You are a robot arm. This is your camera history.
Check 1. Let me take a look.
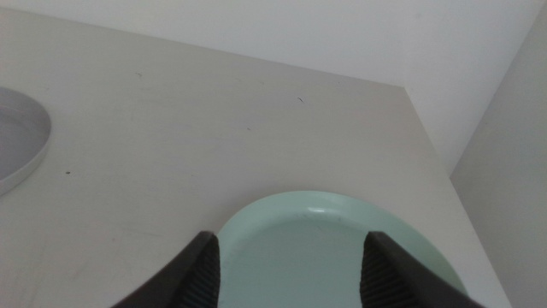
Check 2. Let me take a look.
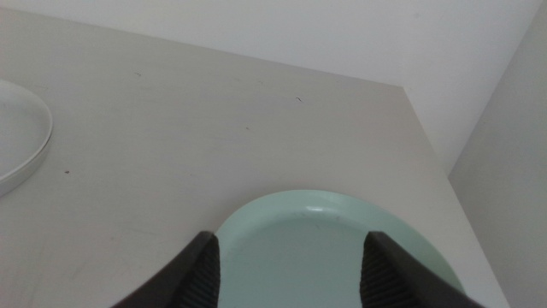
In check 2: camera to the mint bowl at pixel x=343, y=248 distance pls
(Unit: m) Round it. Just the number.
0.31
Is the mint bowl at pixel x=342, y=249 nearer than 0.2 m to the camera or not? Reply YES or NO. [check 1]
NO
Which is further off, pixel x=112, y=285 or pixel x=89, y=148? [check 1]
pixel x=89, y=148
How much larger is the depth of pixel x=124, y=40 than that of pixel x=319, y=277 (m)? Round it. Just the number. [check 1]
0.29
